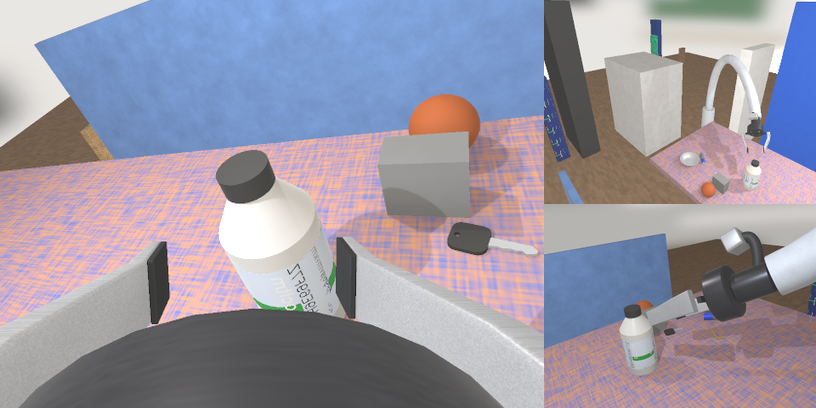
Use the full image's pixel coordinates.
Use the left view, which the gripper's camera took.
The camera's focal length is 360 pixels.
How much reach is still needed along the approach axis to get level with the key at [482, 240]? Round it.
About 11 cm
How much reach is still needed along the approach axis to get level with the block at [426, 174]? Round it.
About 12 cm
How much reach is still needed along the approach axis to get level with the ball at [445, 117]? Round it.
About 17 cm
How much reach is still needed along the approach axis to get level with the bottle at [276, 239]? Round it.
About 5 cm
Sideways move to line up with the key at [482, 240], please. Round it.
16 cm to the right
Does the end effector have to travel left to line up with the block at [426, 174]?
No
